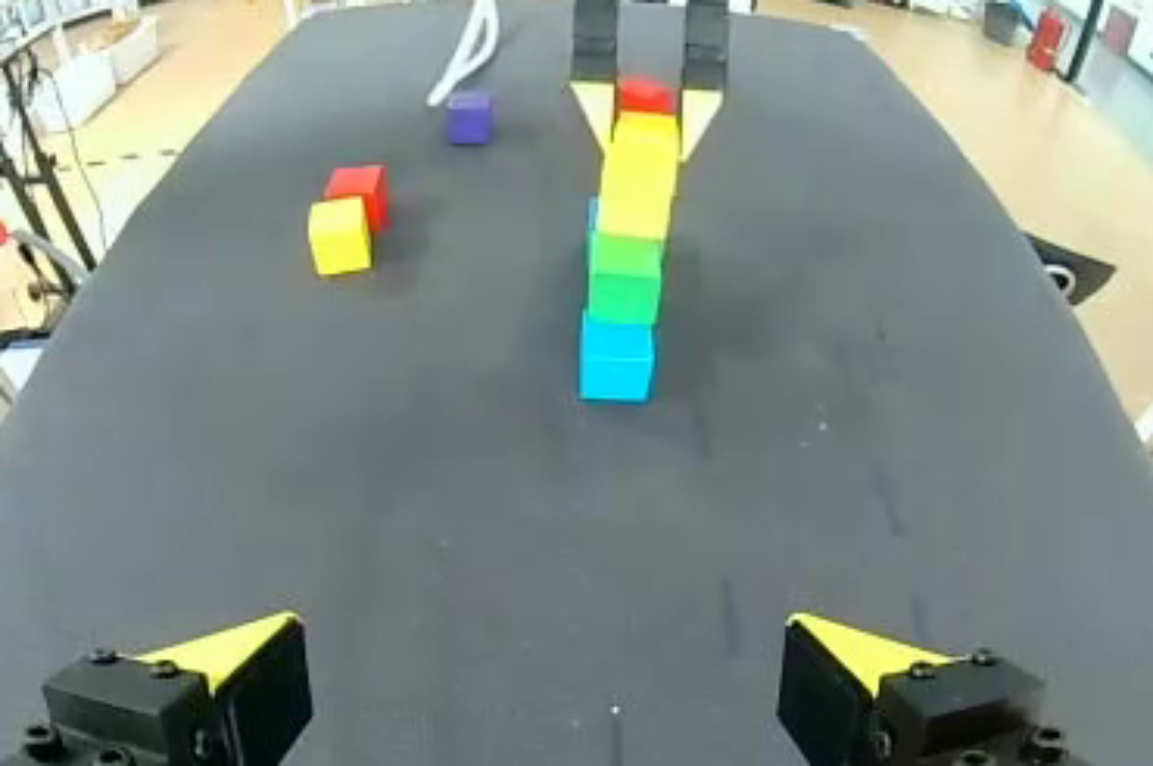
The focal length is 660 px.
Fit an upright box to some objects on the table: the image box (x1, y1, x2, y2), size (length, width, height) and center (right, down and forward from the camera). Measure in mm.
1. blue cube: [580, 314, 654, 402]; [32, 17, 33]; [18, -8, 292] mm

